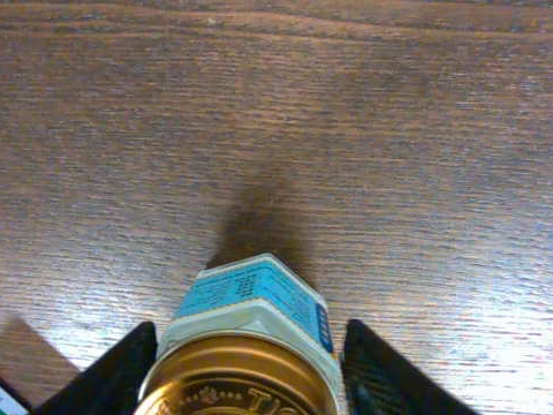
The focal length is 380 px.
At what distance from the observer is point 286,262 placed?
11.2 centimetres

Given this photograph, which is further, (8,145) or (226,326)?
(8,145)

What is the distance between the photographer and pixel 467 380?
118mm

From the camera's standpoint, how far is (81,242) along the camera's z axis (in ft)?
0.377

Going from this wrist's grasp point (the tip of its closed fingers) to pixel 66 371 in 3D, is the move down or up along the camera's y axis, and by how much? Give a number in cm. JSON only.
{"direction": "down", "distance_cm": 2.3}

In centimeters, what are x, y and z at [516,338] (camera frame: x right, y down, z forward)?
(7.1, 3.9, 11.4)

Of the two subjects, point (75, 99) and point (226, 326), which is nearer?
point (226, 326)

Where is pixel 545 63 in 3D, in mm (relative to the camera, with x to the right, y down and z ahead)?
(68, -36, 97)

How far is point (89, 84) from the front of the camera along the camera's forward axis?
0.104 m

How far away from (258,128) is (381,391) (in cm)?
7.0

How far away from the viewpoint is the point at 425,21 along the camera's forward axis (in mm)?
96

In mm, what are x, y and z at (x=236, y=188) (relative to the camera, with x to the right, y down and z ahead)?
(-12, -5, 108)

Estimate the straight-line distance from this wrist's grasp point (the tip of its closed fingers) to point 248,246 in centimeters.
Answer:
2.8

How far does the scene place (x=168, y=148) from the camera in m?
0.107

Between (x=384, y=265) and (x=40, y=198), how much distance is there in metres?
0.107

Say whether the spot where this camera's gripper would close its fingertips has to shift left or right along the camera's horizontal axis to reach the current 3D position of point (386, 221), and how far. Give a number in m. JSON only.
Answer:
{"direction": "right", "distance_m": 0.037}

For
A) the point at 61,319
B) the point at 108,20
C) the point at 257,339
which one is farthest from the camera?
the point at 61,319

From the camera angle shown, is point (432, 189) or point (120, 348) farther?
point (432, 189)

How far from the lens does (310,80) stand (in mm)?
101

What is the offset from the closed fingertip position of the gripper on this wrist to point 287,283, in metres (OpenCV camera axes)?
(0.009, -0.013, 0.009)

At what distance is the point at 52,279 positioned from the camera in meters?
0.118

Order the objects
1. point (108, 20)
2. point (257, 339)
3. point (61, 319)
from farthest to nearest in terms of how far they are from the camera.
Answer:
point (61, 319) > point (108, 20) > point (257, 339)

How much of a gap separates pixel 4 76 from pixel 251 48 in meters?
0.074

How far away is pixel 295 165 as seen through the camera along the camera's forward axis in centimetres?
10.6

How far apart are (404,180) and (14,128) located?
0.116 m

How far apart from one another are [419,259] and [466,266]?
0.013m

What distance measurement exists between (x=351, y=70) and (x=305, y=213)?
4.1 centimetres
